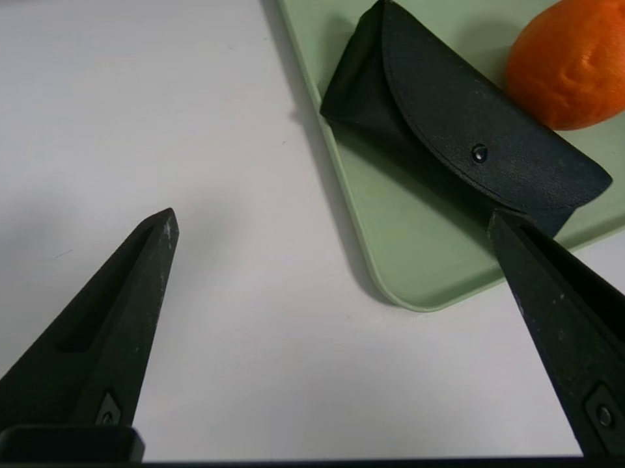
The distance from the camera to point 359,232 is 23cm.
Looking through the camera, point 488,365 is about 26cm away.
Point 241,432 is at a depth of 22cm.
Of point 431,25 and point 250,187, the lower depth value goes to point 250,187.
